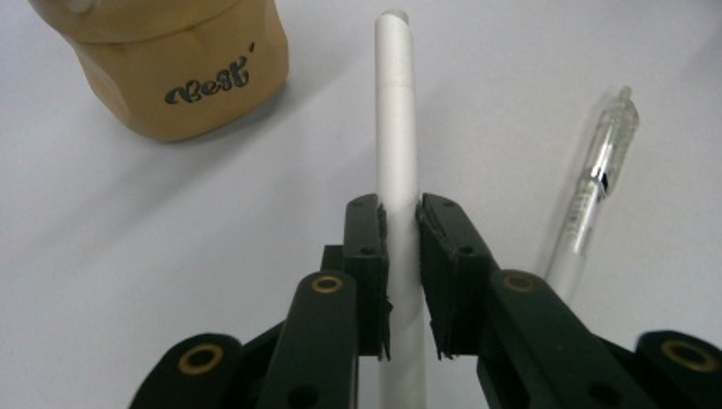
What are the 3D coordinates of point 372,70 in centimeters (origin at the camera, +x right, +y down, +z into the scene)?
(0.5, -6.8, 18.8)

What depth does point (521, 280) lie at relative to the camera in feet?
0.232

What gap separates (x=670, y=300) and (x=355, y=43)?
0.187m

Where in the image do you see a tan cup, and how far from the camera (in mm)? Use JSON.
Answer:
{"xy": [179, 69], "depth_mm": 129}

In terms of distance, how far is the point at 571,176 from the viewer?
0.173 m

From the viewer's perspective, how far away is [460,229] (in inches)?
3.25

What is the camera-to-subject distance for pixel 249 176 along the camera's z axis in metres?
0.166

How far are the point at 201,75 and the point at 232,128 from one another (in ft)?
0.132

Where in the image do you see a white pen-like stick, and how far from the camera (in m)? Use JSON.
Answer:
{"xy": [395, 120], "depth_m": 0.102}

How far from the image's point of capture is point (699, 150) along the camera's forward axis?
18.1cm

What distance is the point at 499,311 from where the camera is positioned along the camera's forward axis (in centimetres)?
6.5

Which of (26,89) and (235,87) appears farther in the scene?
(26,89)

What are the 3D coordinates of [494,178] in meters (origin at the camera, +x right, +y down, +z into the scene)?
(0.062, -0.012, 0.171)

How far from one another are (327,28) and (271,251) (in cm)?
12.2

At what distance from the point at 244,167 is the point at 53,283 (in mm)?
88

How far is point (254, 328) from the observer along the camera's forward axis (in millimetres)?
145

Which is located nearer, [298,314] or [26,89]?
[298,314]

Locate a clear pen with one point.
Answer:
(591,193)

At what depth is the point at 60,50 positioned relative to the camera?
18.4cm

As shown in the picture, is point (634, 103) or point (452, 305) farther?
point (634, 103)
